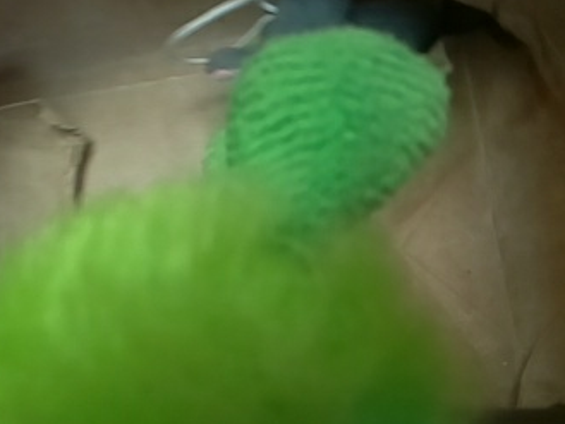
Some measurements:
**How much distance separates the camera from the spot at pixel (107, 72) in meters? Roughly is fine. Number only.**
0.21

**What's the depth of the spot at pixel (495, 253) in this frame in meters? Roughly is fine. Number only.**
0.23

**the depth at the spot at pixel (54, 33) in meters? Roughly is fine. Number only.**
0.20

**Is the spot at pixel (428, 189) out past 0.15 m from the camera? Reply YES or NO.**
YES.

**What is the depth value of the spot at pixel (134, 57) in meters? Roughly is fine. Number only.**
0.22

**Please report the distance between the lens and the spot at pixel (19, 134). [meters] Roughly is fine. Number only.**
0.20

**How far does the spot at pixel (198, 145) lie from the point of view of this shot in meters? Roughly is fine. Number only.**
0.22

